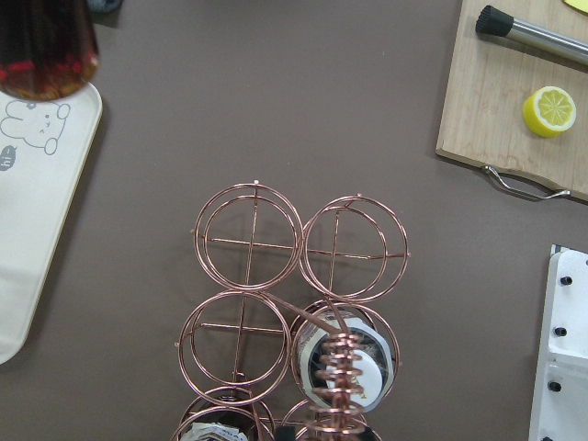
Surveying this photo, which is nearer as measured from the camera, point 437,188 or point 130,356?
point 130,356

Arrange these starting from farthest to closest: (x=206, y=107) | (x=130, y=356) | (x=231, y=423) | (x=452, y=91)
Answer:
(x=452, y=91), (x=206, y=107), (x=130, y=356), (x=231, y=423)

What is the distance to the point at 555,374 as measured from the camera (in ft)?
1.561

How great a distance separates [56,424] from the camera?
408 millimetres

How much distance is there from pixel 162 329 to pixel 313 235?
189mm

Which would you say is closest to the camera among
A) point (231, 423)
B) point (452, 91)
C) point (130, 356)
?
point (231, 423)

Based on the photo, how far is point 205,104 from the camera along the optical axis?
49.0 cm

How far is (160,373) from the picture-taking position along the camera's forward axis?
1.413 ft

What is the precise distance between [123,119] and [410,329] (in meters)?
0.394

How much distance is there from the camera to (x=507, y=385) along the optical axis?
482 mm

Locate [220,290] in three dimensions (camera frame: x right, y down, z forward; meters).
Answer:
(-0.079, 0.072, 0.455)

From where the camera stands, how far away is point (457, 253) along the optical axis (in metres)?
0.503

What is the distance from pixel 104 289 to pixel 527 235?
0.489 metres

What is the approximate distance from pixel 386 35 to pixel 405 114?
0.108 meters

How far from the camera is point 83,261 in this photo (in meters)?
0.439

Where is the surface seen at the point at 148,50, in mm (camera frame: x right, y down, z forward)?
(-168, -198, 492)

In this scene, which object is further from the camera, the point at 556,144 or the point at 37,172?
the point at 556,144

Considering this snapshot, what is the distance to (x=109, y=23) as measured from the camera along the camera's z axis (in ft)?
1.610

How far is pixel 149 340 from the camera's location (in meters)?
0.435

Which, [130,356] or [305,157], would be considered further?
[305,157]

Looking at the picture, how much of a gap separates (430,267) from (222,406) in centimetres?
27.2

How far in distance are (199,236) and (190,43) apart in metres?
0.229

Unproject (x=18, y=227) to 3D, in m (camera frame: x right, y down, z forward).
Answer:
(-0.281, 0.004, 0.434)
